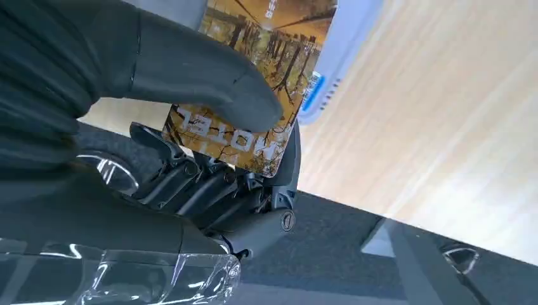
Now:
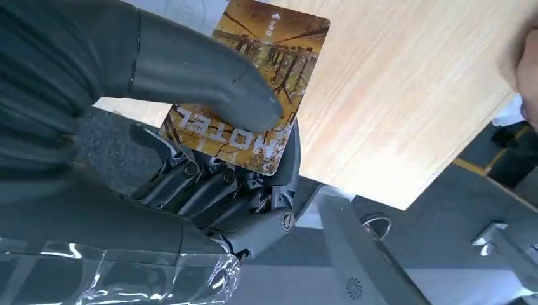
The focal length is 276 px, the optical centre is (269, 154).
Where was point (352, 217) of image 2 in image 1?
[430, 246]
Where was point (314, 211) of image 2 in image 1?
[384, 237]
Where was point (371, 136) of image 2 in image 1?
[505, 174]
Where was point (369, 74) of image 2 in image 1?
[517, 90]
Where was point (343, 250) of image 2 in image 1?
[421, 287]
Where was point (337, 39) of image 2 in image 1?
[475, 43]
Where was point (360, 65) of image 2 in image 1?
[505, 78]
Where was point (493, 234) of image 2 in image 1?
out of view
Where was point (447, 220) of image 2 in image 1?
out of view
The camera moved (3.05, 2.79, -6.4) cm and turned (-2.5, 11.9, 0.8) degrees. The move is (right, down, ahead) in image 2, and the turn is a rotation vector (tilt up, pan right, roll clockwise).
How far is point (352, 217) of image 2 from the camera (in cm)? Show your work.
In image 1: (430, 246)
Lens distortion: small
Corrected for the turn = (430, 246) rotated by (2.5, -11.9, -0.8) degrees = (360, 224)
Disparity in x = 360 - 352 = 8 px, too small to triangulate
Depth by eye: about 146.7 cm
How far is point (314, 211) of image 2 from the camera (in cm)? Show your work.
In image 1: (384, 237)
Lens distortion: small
Corrected for the turn = (384, 237) rotated by (2.5, -11.9, -0.8) degrees = (321, 218)
Disparity in x = 321 - 314 = 7 px, too small to triangulate
Depth by eye: about 156.7 cm
